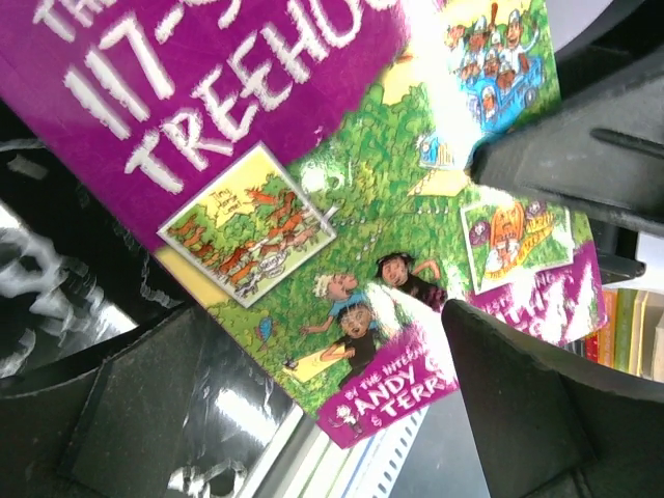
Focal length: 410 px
the spot at (320, 293) distance from viewpoint = 13.2 cm.
closer one (the spot at (406, 247), the spot at (538, 461)) = The spot at (538, 461).
measured distance the spot at (320, 293) to the spot at (139, 29) = 8.6 cm.
depth reading for the spot at (139, 29) = 9.1 cm.
Euclidean distance the spot at (311, 402) to the spot at (538, 461) = 8.9 cm.
sensor-to-spot at (154, 432) distance = 10.0 cm.
distance camera to the spot at (311, 402) = 15.4 cm.
the spot at (117, 418) depth = 8.2 cm.
